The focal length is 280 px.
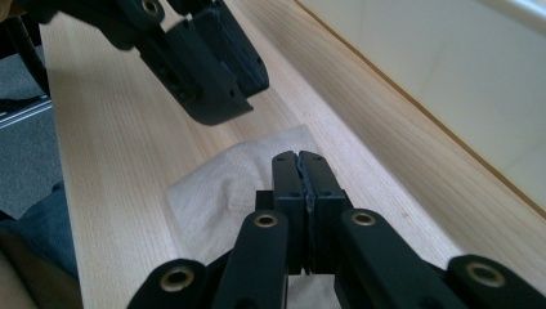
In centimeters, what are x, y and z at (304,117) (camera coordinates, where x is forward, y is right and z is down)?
(17.9, 2.0, -2.3)

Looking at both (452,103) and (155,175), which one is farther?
(155,175)

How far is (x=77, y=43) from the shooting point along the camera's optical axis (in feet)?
0.794

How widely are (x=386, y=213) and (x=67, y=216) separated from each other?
0.268 metres

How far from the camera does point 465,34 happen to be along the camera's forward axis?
0.390 feet

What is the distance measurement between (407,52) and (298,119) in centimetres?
7.2

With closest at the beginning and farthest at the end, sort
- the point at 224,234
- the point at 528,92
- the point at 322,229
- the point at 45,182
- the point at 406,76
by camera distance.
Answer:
the point at 322,229 → the point at 528,92 → the point at 224,234 → the point at 406,76 → the point at 45,182

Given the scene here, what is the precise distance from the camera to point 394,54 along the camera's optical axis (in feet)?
0.541

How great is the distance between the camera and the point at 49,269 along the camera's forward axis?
0.215m

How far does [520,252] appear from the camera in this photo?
0.128m

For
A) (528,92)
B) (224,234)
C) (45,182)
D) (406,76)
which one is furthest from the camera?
(45,182)

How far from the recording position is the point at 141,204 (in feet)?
0.520

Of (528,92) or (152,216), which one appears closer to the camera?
(528,92)

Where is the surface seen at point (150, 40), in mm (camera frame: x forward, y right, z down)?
(88, -39, -36)

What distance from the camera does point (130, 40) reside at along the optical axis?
8.8 cm

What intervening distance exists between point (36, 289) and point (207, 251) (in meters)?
0.146

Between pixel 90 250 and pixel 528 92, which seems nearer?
pixel 528 92

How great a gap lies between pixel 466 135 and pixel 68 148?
0.242m

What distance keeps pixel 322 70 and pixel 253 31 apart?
72 millimetres

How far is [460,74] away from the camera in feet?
0.432

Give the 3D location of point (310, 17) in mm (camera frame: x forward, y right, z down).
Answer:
(230, 32, -113)

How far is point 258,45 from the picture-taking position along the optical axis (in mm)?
218

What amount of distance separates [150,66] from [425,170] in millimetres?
143
